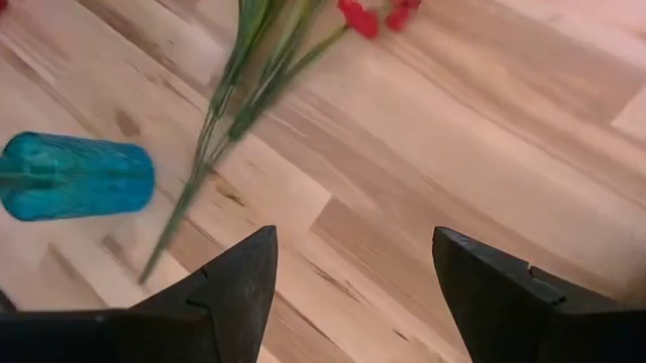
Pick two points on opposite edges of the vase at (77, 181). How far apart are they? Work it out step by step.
True size ≈ 6.0 cm
Edge pixels: (77, 137), (77, 217)
Size in pixels = 217 - 137 = 80 px
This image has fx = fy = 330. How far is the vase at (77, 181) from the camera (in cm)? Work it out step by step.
Distance = focal length × true size / size in pixels = 330 × 6.0 / 80 = 24.8 cm
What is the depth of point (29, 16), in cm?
35.0
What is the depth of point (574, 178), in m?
0.19
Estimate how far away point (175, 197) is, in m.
0.29
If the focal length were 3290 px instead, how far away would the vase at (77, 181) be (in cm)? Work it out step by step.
Distance = focal length × true size / size in pixels = 3290 × 6.0 / 80 = 246.8 cm
